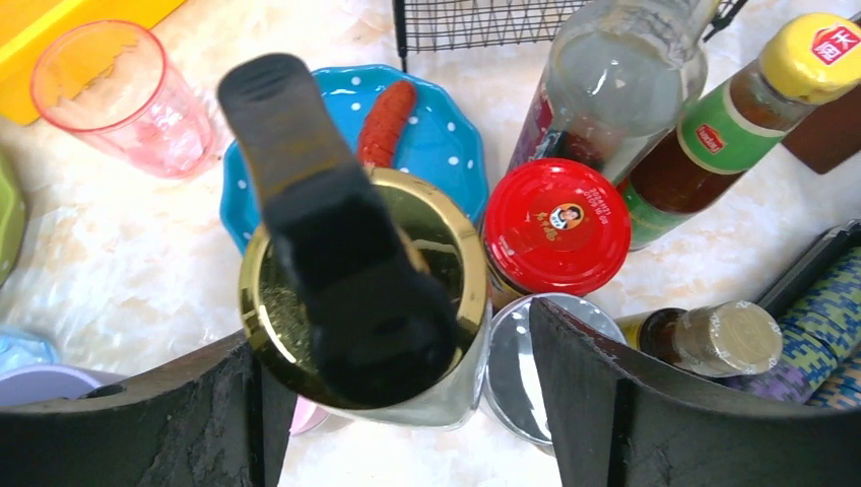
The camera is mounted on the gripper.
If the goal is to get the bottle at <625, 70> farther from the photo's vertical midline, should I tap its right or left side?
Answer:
Left
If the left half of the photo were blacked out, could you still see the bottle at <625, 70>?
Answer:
Yes
